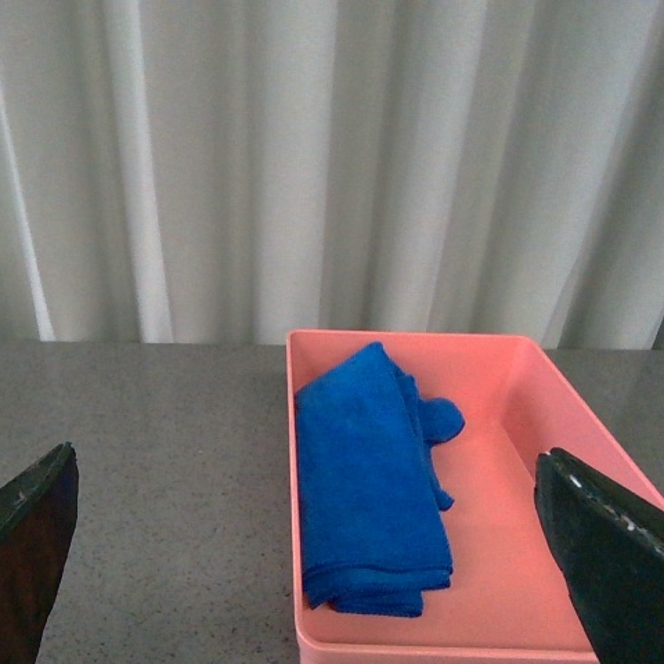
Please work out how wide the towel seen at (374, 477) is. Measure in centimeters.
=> about 11.4 centimeters
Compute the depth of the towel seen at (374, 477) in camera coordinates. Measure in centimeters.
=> about 42.0 centimeters
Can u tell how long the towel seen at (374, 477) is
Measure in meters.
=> about 0.224 meters
